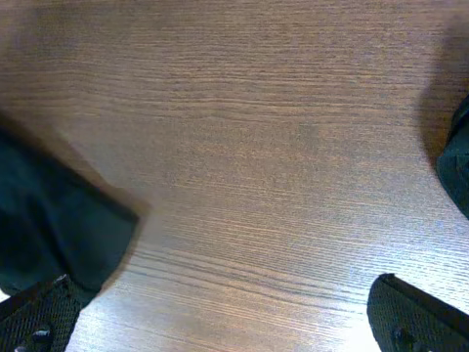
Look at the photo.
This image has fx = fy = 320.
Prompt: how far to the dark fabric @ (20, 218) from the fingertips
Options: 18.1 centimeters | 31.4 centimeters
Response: 31.4 centimeters

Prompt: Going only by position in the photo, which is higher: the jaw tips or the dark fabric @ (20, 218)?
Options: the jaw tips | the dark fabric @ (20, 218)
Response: the dark fabric @ (20, 218)

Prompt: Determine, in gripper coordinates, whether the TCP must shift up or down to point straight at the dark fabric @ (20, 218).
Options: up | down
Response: down

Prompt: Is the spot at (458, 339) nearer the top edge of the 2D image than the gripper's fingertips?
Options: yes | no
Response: no

